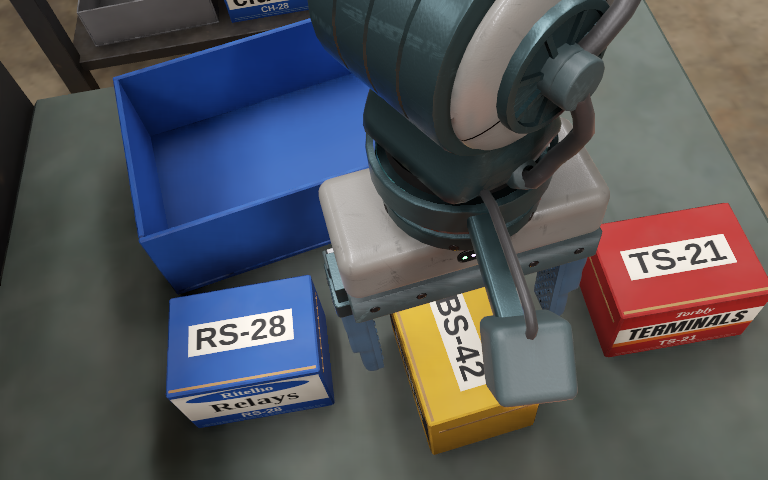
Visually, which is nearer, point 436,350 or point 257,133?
point 436,350

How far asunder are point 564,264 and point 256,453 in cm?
22.1

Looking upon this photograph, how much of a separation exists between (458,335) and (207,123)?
0.302 m

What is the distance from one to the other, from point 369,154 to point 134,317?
0.980ft

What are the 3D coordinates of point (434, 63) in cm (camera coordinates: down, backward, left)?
(-4.3, -16.5, -1.2)

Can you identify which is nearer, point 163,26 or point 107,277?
point 107,277

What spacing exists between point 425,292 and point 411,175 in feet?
0.234

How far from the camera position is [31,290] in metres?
0.497

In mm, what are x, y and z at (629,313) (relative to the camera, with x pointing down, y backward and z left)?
(41, -382, -138)

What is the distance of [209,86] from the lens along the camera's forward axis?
1.779 feet

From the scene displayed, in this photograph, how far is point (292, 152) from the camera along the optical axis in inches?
21.22

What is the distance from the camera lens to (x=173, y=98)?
21.26 inches

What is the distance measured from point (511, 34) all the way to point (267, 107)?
1.412ft

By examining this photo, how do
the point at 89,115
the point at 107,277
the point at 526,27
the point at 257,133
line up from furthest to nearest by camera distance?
1. the point at 89,115
2. the point at 257,133
3. the point at 107,277
4. the point at 526,27

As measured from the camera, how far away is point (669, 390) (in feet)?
1.353

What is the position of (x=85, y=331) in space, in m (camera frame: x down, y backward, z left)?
(0.064, -0.474, 0.208)

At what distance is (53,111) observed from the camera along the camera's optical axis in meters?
0.598

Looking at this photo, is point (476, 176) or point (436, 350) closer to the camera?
point (476, 176)

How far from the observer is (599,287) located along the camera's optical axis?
0.412 metres

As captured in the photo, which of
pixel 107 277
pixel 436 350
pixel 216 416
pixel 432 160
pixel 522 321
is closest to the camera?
pixel 522 321

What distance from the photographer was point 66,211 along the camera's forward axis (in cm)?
53.5

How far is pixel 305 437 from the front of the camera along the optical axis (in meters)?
0.418

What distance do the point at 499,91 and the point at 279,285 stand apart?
0.266m
